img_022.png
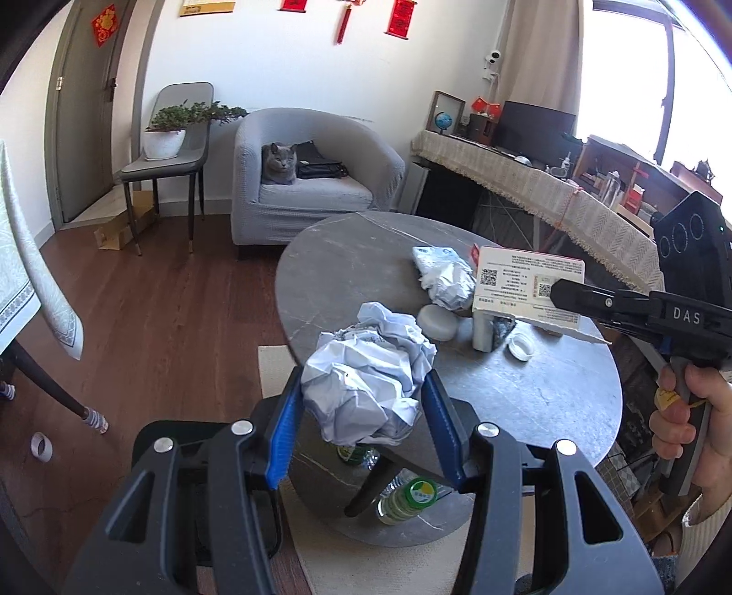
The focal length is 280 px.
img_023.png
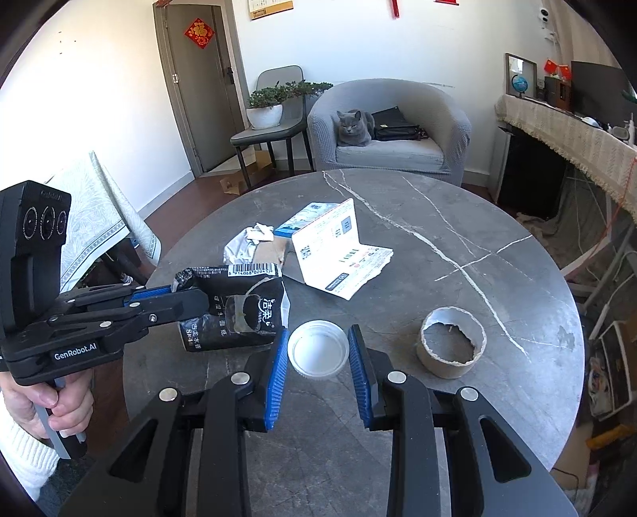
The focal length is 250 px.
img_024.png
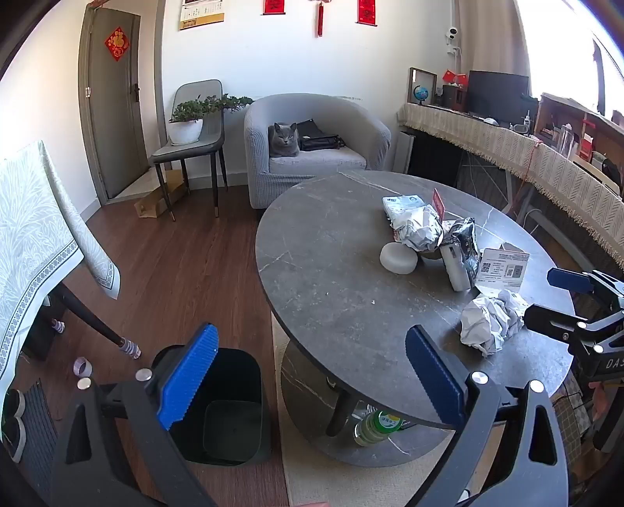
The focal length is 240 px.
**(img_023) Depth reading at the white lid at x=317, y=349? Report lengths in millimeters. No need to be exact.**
Somewhere near 121 millimeters.

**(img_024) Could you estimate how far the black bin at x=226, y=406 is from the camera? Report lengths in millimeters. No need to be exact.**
That's 536 millimeters.

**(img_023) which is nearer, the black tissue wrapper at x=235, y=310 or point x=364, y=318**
Looks like the black tissue wrapper at x=235, y=310.

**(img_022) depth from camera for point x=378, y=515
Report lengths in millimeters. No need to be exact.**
Depth: 393 millimeters.

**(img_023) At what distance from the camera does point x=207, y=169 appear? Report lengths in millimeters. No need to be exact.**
About 2235 millimeters from the camera.

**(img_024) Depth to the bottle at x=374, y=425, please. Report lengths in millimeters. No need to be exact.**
I'd say 299 millimeters.

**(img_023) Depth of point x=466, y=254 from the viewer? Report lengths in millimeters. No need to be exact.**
Somewhere near 218 millimeters.

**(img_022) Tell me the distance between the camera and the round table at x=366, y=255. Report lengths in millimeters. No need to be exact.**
The round table at x=366, y=255 sits about 342 millimeters away.

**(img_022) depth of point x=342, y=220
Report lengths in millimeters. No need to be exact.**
414 millimeters from the camera.

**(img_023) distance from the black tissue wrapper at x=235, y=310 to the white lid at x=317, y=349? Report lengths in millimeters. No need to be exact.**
It comes to 65 millimeters.

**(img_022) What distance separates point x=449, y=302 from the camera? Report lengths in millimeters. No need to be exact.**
Roughly 250 millimeters.

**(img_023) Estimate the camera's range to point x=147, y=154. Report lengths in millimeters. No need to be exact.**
It's 1584 millimeters away.

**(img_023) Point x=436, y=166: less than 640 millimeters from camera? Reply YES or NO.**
NO.

